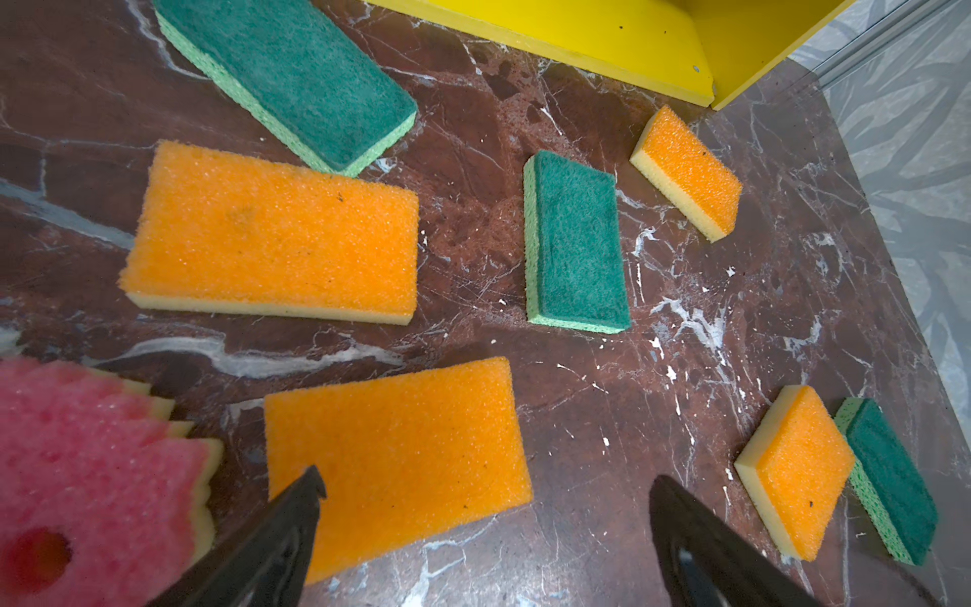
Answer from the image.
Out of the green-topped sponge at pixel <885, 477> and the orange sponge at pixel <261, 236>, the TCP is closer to the orange sponge.
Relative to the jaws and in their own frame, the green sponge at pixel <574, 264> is three inches right, zero inches up and six inches forward.
